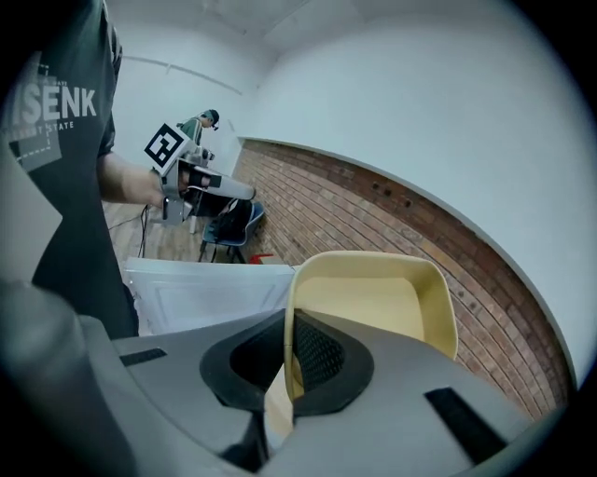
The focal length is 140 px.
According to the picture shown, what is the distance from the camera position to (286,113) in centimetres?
104.1

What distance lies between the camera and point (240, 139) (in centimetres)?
198.8

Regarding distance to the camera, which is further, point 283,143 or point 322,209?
point 283,143

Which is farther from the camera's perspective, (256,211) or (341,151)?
(256,211)

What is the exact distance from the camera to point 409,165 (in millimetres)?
460

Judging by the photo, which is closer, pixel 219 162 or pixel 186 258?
pixel 186 258

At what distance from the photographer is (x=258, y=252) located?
1.445 m

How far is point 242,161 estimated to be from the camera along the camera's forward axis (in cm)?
194.7

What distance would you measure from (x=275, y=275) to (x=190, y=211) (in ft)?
0.734

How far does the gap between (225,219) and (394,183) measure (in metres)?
1.367

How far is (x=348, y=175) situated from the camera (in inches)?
31.53

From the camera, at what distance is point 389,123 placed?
495mm

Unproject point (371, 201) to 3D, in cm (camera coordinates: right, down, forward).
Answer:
(40.6, -19.9, 70.1)

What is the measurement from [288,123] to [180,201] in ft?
4.062

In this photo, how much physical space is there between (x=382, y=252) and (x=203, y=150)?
31.01 inches

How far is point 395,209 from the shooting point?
614mm

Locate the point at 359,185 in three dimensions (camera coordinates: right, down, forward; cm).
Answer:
(36.3, -30.5, 75.2)
